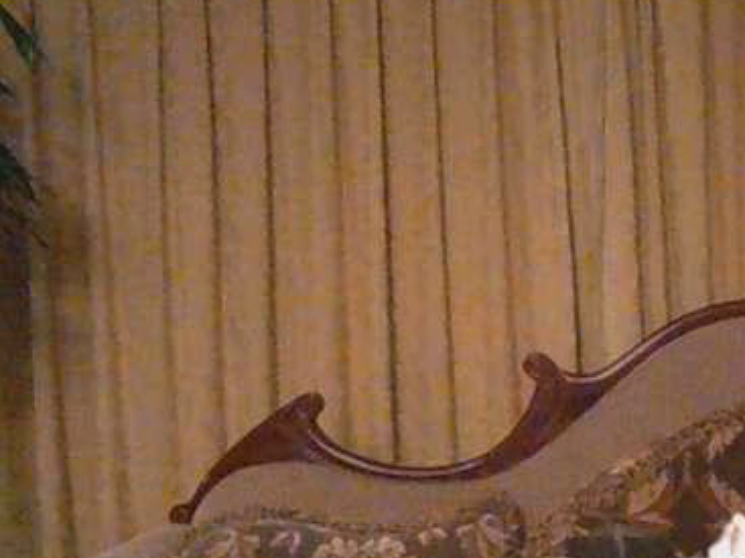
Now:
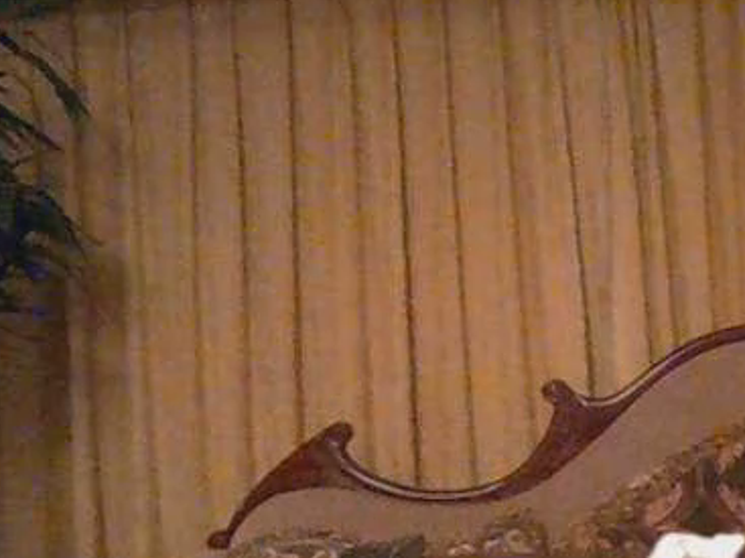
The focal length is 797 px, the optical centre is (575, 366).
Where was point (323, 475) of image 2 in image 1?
[291, 449]
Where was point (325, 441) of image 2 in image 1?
[294, 412]
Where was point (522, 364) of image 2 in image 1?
[505, 334]
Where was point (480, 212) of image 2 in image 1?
[465, 170]
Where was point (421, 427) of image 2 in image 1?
[399, 396]
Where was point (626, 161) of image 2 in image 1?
[621, 119]
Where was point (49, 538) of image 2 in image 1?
[12, 503]
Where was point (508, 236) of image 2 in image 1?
[494, 197]
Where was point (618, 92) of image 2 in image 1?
[615, 44]
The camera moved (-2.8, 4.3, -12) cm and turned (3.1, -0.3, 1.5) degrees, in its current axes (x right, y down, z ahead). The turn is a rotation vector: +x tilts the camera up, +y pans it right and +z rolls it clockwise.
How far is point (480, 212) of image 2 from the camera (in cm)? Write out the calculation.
Match in image 1: (465, 170)
Lens distortion: small
Without the rotation = (465, 170) rotated by (-3.1, 0.3, -1.5) degrees = (466, 218)
Shift in x = 466 − 480 = -14 px
Pixels from centre = 466 − 575 = -109 px
Depth = (focal length × move right − pixels from centre × move ahead) / shift = (797 × (-2.8) − (-109) × (-12)) / (-14) = (-2231.6 − 1308) / (-14) = -3539.6 / (-14) = 252.8 cm
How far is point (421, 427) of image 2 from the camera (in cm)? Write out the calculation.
Match in image 1: (399, 396)
Lens distortion: small
Without the rotation = (399, 396) rotated by (-3.1, 0.3, -1.5) degrees = (404, 444)
Shift in x = 404 − 421 = -17 px
Pixels from centre = 404 − 575 = -171 px
Depth = (focal length × move right − pixels from centre × move ahead) / shift = (797 × (-2.8) − (-171) × (-12)) / (-17) = (-2231.6 − 2052) / (-17) = -4283.6 / (-17) = 252.0 cm
